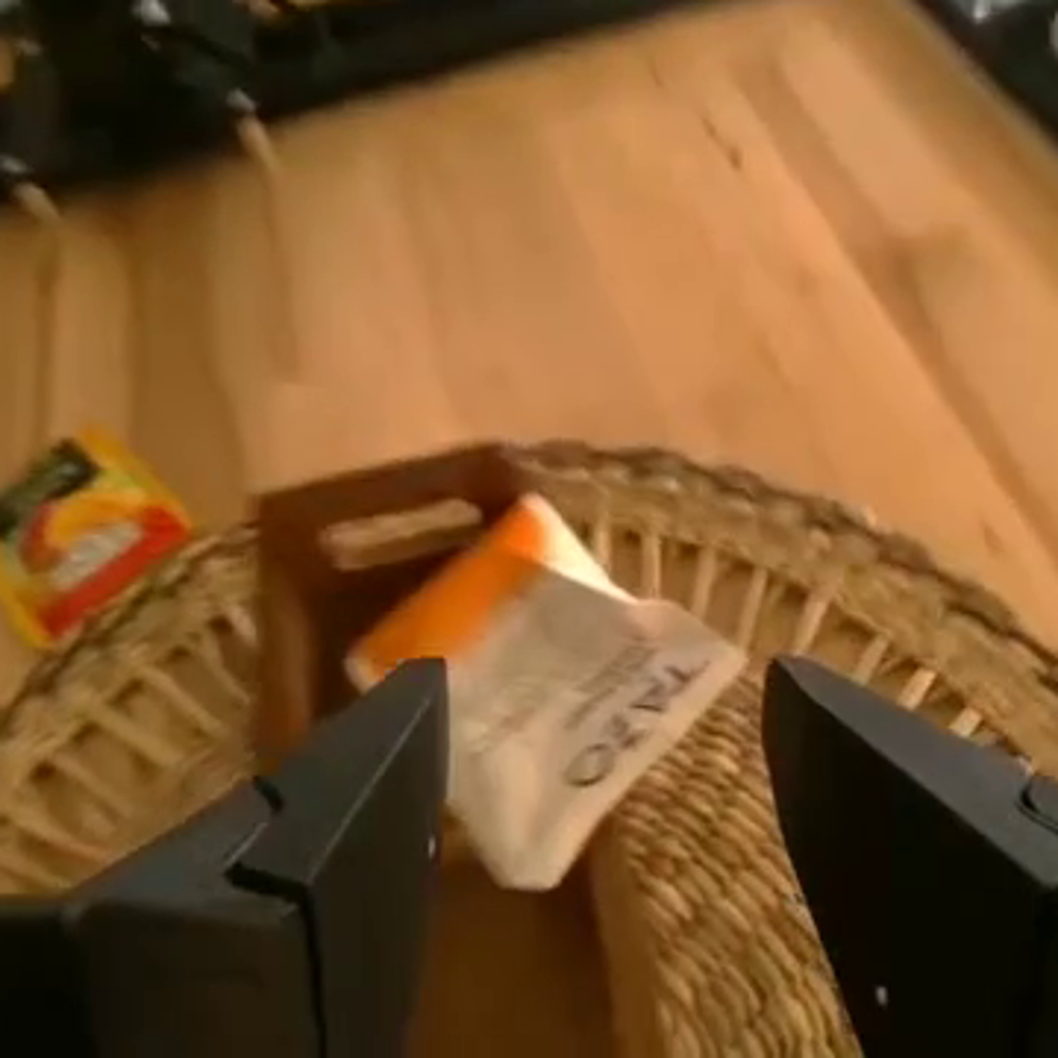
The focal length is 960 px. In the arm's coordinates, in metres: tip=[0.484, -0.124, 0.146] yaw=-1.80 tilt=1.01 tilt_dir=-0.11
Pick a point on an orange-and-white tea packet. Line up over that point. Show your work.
Orange-and-white tea packet: pixel (589, 671)
Going straight down, the gripper lands at: (688, 973)
Gap right in the image ≈ -0.015 m
Gap up in the image ≈ 0.049 m
Image right, in the arm's axes = (cos(yaw), sin(yaw)) = (cos(-1.80), sin(-1.80)) = (-0.227, -0.974)
Image up, in the arm's axes = (-sin(yaw), cos(yaw)) = (0.974, -0.227)
Move = gap right × image right + gap up × image up = -0.015 × (-0.227, -0.974) + 0.049 × (0.974, -0.227) = (0.051, 0.003) m
Goal = tip + move = (0.484, -0.124) + (0.051, 0.003) = (0.535, -0.121) m
Distance to move = √(0.051² + 0.003²) = 0.051 m
Already lined up (within 0.02 m)? 0.051 ≥ 0.02, so no
